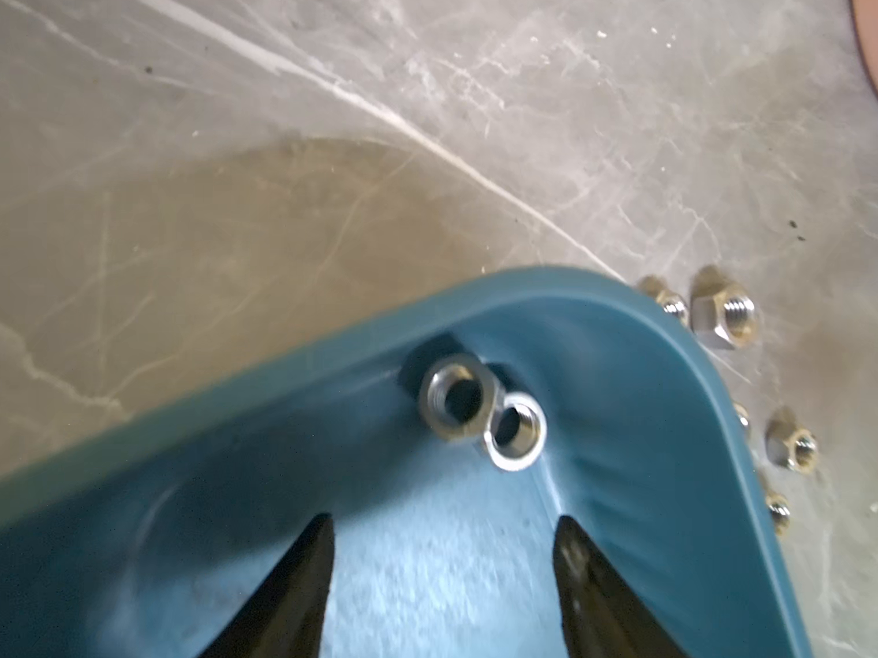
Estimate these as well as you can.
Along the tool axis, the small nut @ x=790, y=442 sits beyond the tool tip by 6.7 centimeters.
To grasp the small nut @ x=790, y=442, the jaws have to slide right.
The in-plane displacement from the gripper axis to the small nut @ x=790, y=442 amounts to 15.7 centimeters right and 3.6 centimeters down.
